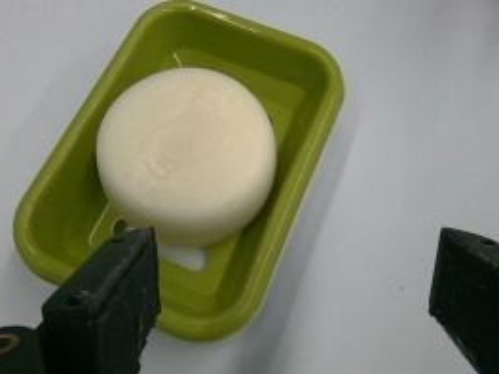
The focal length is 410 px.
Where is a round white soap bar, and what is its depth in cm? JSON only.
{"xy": [184, 135], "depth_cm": 14.6}
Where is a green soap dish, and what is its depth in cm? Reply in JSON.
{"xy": [184, 33], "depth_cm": 18.7}
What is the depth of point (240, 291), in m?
0.144
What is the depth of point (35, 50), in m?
0.210
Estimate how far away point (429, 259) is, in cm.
18.5
